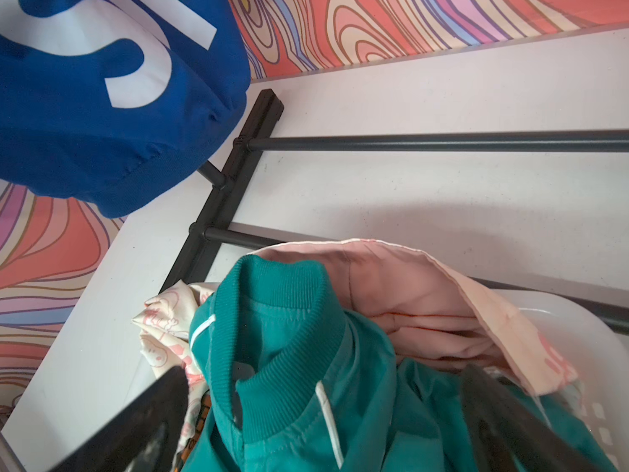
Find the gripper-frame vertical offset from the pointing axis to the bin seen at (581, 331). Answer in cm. It's 3.4 centimetres down in the gripper's frame.
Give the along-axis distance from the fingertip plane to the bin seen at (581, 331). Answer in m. About 0.054 metres, forward only.
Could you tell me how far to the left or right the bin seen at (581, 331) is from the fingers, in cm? Something like 14.2 centimetres right.
